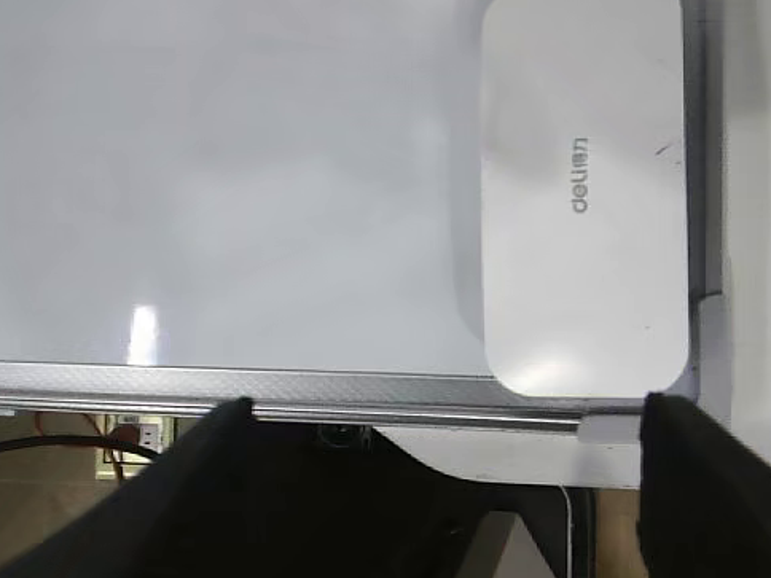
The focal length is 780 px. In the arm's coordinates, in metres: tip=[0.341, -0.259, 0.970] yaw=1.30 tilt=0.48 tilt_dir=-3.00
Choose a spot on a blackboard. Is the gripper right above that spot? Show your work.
Blackboard: at (214, 140)
Spot straight below the gripper: (519, 369)
Offset right in the image: about -0.118 m
Offset up in the image: about 0.080 m
Image right, in the arm's axes = (cos(yaw), sin(yaw)) = (cos(1.30), sin(1.30)) = (0.267, 0.964)
Image up, in the arm's axes = (-sin(yaw), cos(yaw)) = (-0.964, 0.267)
Move = offset right * image right + offset up * image up = -0.118 * (0.267, 0.964) + 0.080 * (-0.964, 0.267) = (-0.109, -0.092) m
Target = tip + move = (0.341, -0.259) + (-0.109, -0.092) = (0.232, -0.351) m
Distance to move = sqrt((-0.109)^2 + (-0.092)^2) = 0.143 m
Lined up (within 0.02 m)? 0.143 >= 0.02, so no
